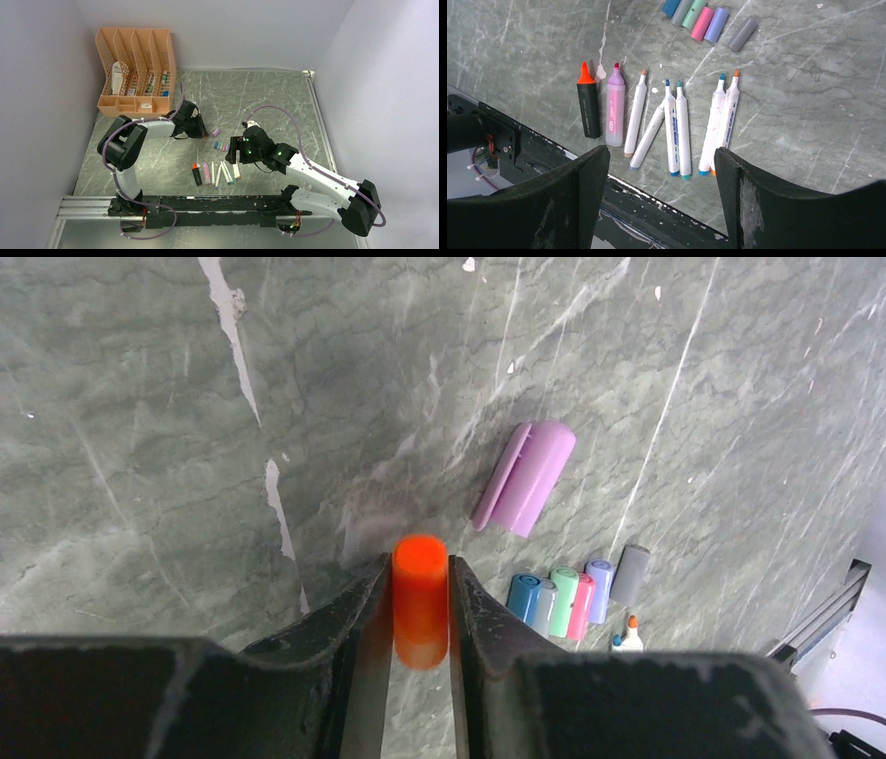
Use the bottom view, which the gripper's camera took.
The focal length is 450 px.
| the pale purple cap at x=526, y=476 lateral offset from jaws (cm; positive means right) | 3.4 |
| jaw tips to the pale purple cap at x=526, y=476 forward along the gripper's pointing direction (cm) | 2.3 |
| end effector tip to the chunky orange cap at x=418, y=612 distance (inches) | 0.8 |
